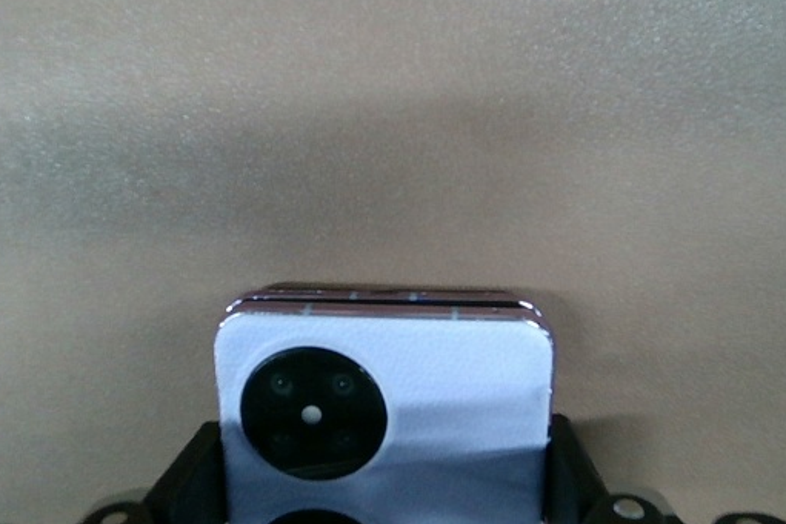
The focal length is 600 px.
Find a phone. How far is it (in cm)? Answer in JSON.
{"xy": [386, 409], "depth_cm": 13.0}
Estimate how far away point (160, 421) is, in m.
0.153
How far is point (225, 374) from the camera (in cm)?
13.1
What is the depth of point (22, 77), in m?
0.138
